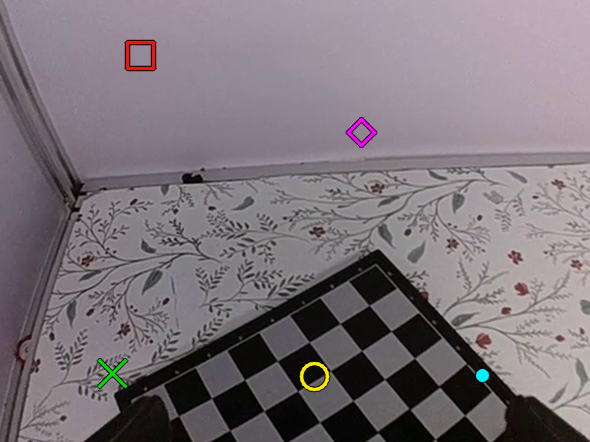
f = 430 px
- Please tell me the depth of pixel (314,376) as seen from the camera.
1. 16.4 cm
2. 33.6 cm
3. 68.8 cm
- 2.
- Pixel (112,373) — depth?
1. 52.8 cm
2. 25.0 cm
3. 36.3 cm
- 3.
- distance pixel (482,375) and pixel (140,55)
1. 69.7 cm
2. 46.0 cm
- 2.
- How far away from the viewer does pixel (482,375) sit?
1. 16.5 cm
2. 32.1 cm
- 2.
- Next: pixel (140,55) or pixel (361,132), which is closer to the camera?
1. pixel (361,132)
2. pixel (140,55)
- 2.
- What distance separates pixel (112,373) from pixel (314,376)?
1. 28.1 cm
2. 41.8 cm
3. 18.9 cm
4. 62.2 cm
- 3.
